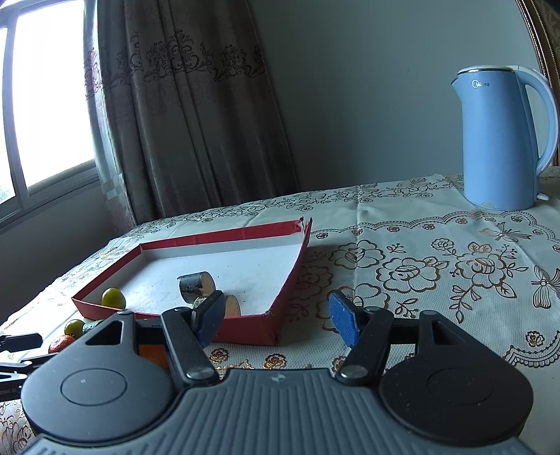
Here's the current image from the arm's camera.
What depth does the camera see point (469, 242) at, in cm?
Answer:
26 centimetres
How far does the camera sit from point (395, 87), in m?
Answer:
0.88 metres
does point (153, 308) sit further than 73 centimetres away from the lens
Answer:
no
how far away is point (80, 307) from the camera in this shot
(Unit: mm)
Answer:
283 millimetres
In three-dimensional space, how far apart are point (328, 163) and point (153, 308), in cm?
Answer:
110 centimetres
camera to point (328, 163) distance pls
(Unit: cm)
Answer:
122 centimetres
